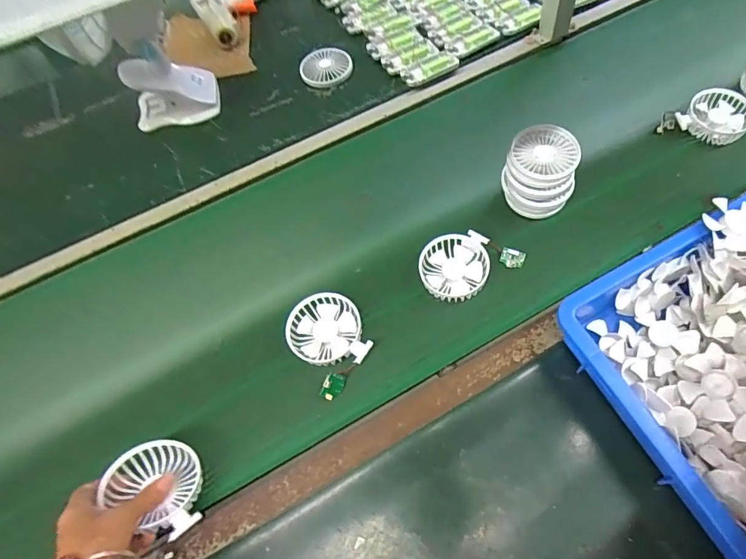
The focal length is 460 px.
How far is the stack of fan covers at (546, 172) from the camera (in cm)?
62.0
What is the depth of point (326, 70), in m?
0.744
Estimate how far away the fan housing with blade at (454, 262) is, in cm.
60.8
